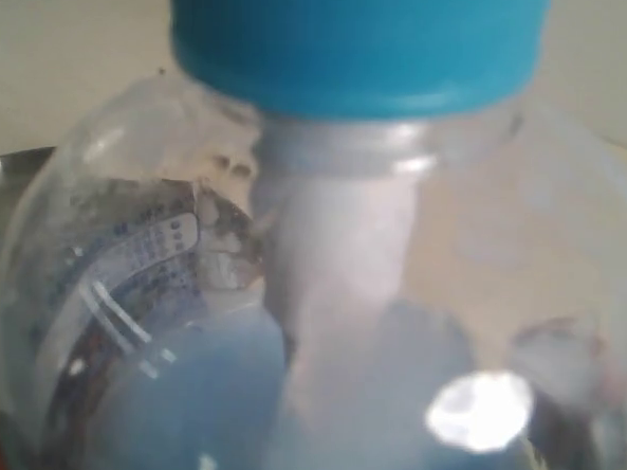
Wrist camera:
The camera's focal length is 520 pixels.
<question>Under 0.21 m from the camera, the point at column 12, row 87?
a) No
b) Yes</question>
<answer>a</answer>
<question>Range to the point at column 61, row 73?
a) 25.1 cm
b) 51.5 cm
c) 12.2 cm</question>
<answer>b</answer>
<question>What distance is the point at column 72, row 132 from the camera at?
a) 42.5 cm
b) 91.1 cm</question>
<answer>a</answer>
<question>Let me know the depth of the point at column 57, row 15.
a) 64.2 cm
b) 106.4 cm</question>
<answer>a</answer>
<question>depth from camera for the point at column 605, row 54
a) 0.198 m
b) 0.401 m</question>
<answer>b</answer>
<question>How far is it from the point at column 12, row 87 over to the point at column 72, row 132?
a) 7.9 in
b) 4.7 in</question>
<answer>b</answer>
